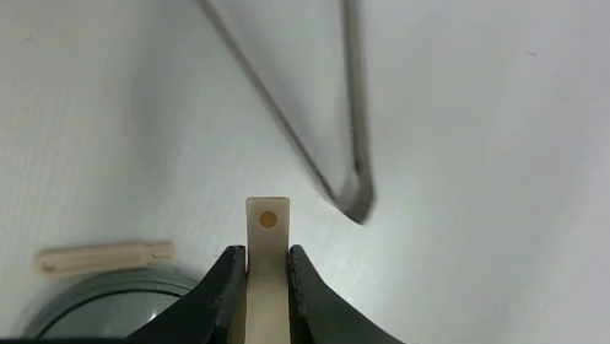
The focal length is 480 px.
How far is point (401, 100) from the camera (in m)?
0.260
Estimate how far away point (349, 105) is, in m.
0.255
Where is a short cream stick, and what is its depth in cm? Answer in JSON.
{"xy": [104, 258], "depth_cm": 25.4}
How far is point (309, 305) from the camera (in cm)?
9.7
